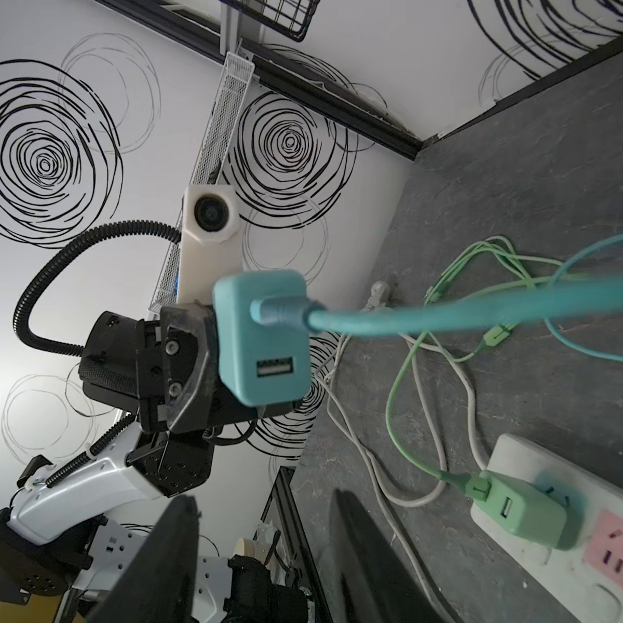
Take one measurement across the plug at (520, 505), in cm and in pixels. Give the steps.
Real span ≈ 3.5 cm
Opposite edges: (511, 533), (528, 483)
Span in the image = √((528 − 511)² + (533 − 483)²) = 53 px
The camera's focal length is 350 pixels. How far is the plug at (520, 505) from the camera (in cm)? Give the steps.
Distance from the camera = focal length × real span / span in the image = 350 × 3.5 / 53 = 23.1 cm
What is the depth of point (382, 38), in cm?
54.5
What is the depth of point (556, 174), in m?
0.37
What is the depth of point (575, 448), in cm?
27.3
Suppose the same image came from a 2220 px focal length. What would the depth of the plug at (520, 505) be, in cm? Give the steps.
Distance from the camera = focal length × real span / span in the image = 2220 × 3.5 / 53 = 146.6 cm
